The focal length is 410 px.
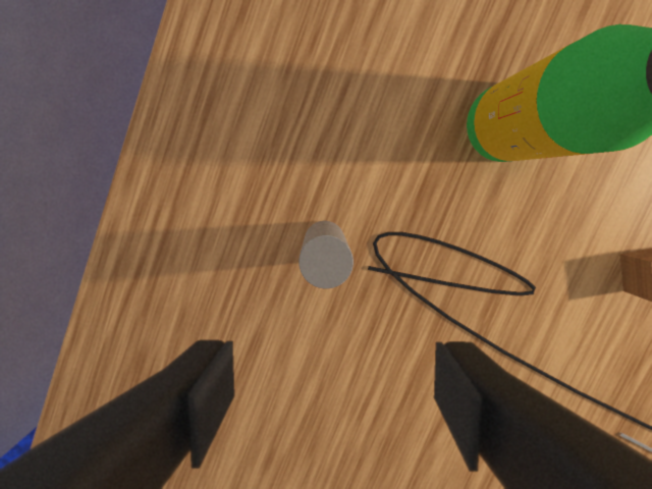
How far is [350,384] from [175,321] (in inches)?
5.62

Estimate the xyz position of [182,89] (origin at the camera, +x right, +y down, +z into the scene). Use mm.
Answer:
(-99, -108, 287)

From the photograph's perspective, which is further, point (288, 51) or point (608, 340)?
point (608, 340)

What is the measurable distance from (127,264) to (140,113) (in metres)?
0.109

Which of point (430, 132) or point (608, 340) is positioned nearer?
point (430, 132)

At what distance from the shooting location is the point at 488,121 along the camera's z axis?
256 mm

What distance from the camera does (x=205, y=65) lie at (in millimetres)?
285

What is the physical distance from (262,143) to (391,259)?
0.126 metres

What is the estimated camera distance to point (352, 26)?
0.282 m

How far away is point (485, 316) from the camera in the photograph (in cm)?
31.5

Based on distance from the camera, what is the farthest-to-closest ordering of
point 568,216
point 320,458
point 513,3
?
1. point 320,458
2. point 568,216
3. point 513,3

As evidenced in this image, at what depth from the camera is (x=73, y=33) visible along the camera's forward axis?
1.531 feet

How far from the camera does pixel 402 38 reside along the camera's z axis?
284 millimetres

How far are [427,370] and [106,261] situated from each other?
25.6 cm

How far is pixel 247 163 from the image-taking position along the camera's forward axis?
0.295 meters

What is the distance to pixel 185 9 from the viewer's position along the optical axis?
0.279 meters

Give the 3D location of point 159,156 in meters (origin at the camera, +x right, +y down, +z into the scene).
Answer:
(-0.118, -0.063, 0.294)
